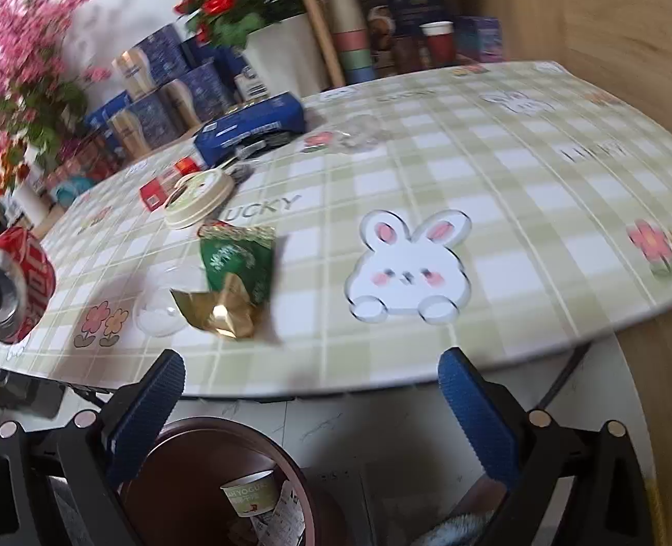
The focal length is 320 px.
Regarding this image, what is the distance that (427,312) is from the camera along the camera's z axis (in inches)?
6.30

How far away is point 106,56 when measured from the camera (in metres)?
0.694

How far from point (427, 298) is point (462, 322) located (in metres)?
0.024

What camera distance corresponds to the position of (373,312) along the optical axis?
169mm

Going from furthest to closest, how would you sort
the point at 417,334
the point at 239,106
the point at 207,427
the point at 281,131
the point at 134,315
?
1. the point at 239,106
2. the point at 281,131
3. the point at 207,427
4. the point at 134,315
5. the point at 417,334

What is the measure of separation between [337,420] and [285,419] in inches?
4.60

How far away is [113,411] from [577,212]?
0.881ft

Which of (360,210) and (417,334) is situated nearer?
(417,334)

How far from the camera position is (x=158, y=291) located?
23.5cm

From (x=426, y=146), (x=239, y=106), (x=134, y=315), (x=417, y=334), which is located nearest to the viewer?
(x=417, y=334)

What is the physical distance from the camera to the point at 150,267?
0.264 meters

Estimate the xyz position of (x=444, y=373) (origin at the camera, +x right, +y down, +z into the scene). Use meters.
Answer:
(0.040, 0.037, 0.108)

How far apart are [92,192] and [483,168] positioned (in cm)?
84.2

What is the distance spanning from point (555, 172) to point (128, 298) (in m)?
0.384

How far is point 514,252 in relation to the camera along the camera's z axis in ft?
0.556

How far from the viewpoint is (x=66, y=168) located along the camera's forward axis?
0.628 metres

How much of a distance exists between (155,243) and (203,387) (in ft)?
0.659

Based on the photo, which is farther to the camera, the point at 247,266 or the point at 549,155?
the point at 549,155

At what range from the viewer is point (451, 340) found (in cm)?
14.5

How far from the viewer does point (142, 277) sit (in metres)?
0.257

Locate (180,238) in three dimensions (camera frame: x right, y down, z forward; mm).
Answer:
(-152, -34, 284)

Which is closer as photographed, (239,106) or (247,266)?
(247,266)

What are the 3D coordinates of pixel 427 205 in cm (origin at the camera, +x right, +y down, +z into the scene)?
(6.6, -4.8, 21.9)
